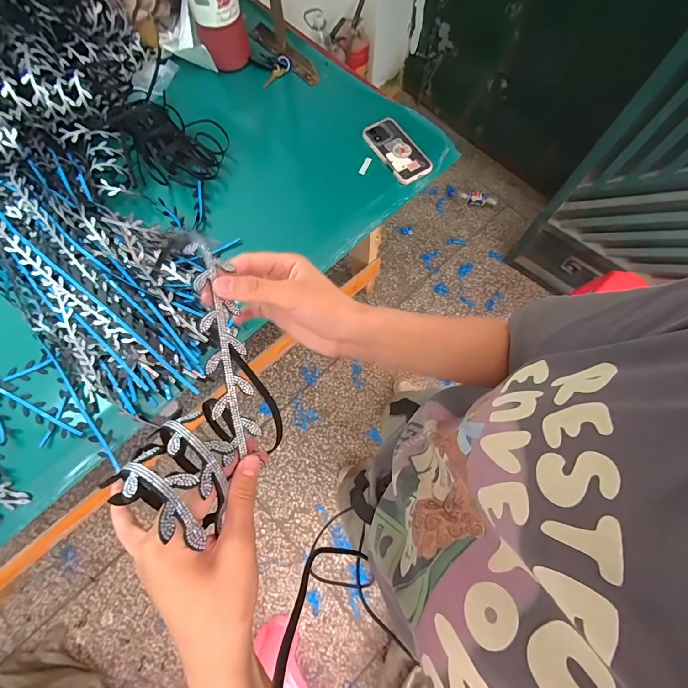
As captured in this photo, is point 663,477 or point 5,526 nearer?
point 663,477

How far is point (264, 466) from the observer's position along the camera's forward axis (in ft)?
4.170

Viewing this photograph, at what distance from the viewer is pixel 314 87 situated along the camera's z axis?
32.25 inches

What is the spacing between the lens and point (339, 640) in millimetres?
1111

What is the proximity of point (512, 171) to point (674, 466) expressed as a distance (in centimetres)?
171.2

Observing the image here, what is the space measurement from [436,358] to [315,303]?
13.8 centimetres

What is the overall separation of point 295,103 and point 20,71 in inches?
20.41

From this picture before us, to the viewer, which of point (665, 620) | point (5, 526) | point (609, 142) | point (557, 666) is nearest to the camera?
point (665, 620)

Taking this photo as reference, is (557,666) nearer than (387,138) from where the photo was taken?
Yes

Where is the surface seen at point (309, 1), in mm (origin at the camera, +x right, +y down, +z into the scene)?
(-125, -1241, 1277)

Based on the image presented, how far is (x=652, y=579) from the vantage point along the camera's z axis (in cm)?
15.9

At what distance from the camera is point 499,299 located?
4.746ft

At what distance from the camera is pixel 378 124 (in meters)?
0.756

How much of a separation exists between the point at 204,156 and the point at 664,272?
4.385 feet

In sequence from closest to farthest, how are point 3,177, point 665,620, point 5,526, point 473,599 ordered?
point 665,620 → point 473,599 → point 5,526 → point 3,177

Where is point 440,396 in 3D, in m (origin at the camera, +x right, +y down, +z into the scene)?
(0.116, 0.063, 0.425)

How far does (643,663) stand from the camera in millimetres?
145

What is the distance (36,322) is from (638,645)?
0.815 m

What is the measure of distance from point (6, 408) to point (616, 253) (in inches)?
63.52

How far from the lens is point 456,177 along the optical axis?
1614 mm

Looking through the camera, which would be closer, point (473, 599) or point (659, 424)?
point (659, 424)

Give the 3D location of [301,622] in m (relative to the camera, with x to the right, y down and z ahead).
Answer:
(-0.135, 0.882, 1.116)

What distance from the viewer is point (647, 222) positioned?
1028 mm
